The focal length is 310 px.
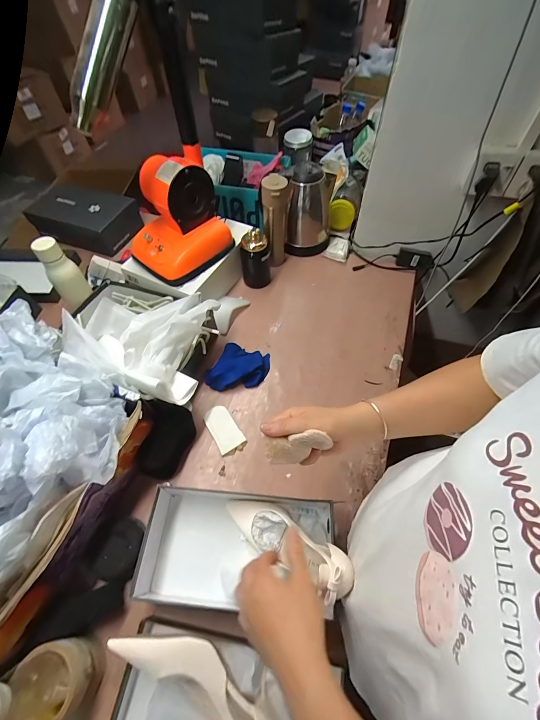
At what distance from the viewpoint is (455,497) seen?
239 millimetres

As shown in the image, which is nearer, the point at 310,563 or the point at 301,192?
the point at 310,563

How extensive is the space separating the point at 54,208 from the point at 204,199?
55.0 cm

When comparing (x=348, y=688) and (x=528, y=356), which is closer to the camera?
(x=528, y=356)

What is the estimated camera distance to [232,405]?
69.1 centimetres

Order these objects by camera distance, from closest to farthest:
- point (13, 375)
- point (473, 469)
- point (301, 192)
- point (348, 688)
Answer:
1. point (473, 469)
2. point (348, 688)
3. point (13, 375)
4. point (301, 192)

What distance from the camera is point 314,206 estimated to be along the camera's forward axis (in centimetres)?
89.7

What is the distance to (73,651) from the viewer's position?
433mm

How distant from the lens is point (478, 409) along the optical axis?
1.206 feet

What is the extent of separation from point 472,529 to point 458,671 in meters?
0.083

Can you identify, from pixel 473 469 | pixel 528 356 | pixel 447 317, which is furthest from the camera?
pixel 447 317

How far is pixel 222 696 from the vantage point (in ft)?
1.293

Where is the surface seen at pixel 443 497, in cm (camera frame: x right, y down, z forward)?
(14.1, 11.2, 25.2)

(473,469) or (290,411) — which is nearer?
(473,469)

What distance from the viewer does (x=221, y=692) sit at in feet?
1.297

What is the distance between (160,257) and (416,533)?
27.14 inches

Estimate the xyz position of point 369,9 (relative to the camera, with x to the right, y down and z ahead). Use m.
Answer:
(0.522, -1.840, 1.625)

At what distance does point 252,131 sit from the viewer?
0.970 metres

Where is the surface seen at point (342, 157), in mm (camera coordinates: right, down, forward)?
(230, -642, 984)

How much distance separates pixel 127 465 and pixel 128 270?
47.4cm

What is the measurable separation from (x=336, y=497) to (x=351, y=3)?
6.862 ft

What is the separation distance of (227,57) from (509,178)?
2.780ft

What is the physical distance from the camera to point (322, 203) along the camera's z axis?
877 mm
